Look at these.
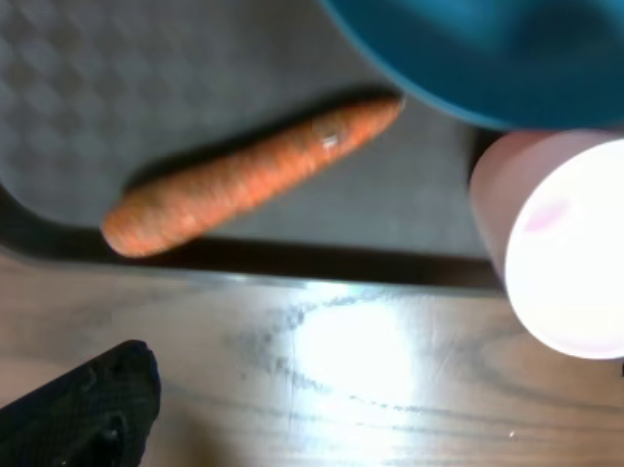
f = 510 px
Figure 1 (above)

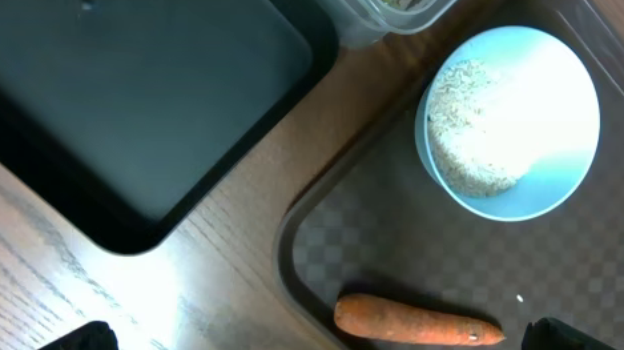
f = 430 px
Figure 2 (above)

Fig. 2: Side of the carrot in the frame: right.
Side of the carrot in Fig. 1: left.
